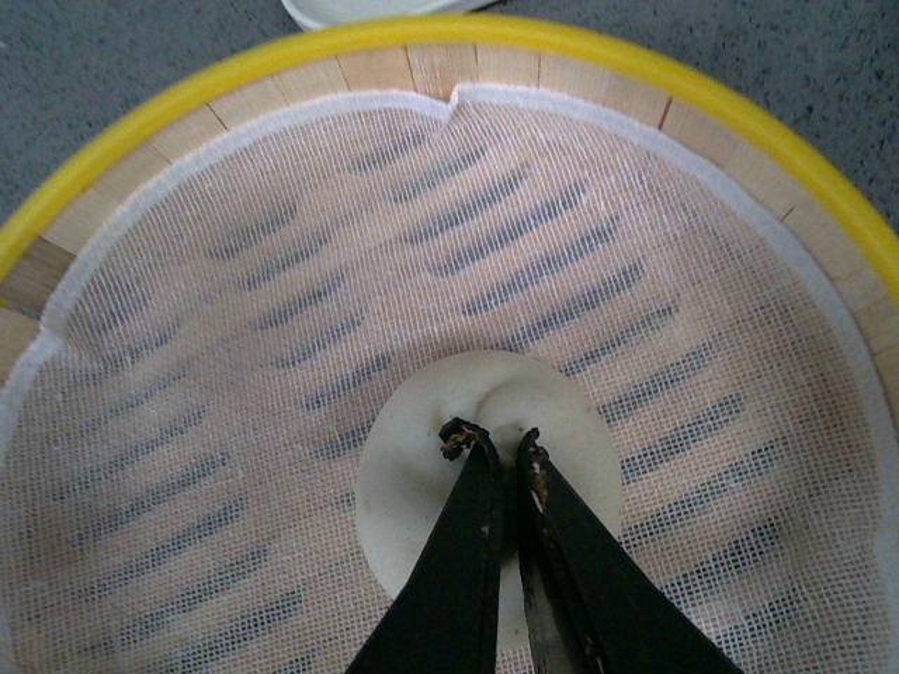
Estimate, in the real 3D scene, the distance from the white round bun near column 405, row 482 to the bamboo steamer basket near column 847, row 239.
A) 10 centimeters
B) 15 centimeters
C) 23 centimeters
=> A
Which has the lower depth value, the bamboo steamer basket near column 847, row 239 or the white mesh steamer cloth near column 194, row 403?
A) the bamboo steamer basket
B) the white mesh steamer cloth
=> A
